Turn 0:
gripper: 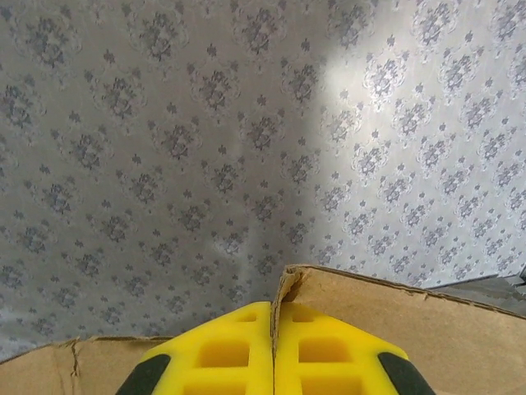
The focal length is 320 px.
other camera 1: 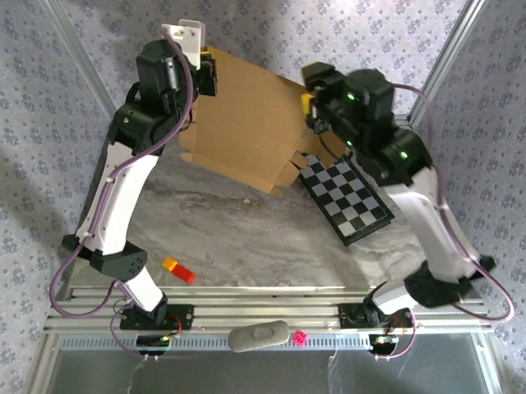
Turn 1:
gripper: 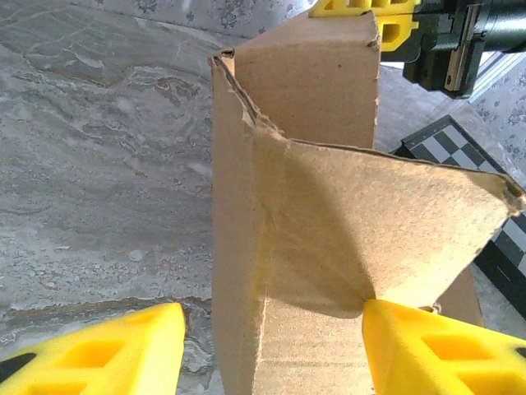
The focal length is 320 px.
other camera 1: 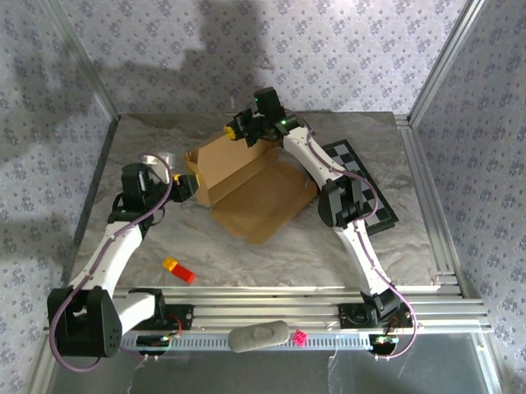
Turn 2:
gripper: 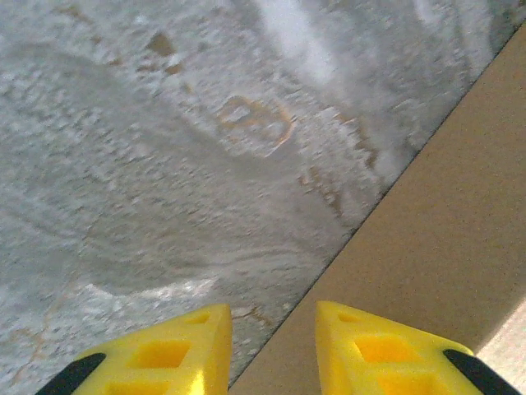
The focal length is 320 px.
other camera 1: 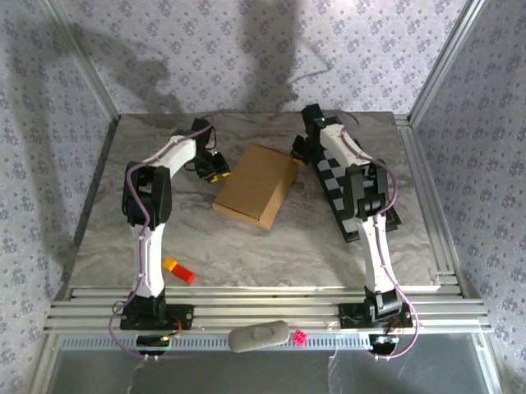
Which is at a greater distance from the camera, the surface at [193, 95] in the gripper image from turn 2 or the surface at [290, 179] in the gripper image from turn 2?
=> The surface at [290, 179] in the gripper image from turn 2
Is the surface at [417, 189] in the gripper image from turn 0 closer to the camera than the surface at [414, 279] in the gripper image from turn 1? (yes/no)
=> No
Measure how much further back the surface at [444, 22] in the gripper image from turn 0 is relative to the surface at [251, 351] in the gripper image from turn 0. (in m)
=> About 0.352 m
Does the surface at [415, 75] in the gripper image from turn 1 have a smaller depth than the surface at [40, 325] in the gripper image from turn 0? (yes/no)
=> Yes
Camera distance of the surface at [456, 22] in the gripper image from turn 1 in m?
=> About 0.181 m
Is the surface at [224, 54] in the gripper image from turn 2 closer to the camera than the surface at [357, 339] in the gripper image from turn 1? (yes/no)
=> Yes
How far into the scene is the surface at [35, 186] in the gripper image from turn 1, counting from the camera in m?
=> About 0.264 m
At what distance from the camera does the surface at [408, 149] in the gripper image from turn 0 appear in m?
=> About 0.519 m
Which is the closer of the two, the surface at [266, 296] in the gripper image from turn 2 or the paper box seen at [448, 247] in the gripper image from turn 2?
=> The paper box seen at [448, 247] in the gripper image from turn 2
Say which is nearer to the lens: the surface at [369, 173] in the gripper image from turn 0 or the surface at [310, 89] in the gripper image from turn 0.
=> The surface at [310, 89] in the gripper image from turn 0
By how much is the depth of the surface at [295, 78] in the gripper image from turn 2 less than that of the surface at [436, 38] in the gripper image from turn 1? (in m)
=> 0.099 m
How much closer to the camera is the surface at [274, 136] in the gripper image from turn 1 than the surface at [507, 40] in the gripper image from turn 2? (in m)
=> 0.044 m
